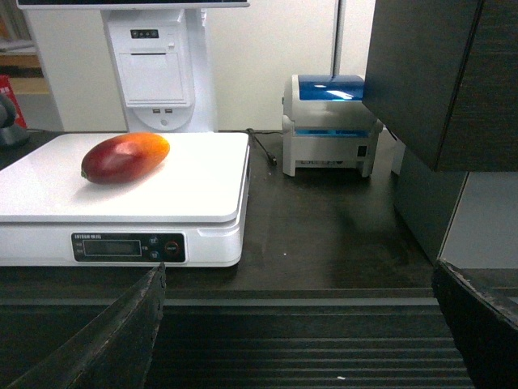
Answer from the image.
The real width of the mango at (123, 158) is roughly 6.1 centimetres.
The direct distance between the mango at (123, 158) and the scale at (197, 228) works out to 13.2 centimetres.
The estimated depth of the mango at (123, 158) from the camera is 40.2 centimetres.
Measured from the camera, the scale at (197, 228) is 37.2 centimetres away.
